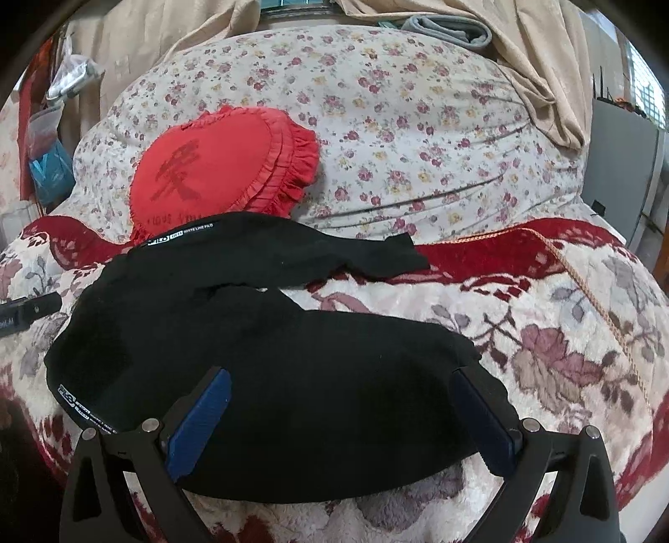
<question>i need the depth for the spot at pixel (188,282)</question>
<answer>0.281 m.</answer>
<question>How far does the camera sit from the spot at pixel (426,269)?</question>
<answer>0.357 m.</answer>
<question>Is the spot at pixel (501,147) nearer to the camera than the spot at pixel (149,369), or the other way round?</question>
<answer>The spot at pixel (149,369).</answer>
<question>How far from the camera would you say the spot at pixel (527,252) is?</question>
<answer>0.342 m.</answer>
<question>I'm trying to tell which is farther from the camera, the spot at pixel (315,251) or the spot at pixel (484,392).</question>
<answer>The spot at pixel (315,251).</answer>
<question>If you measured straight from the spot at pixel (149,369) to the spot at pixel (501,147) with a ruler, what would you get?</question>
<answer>0.746 m.</answer>
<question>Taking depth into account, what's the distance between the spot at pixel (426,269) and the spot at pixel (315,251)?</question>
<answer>0.161 m.</answer>
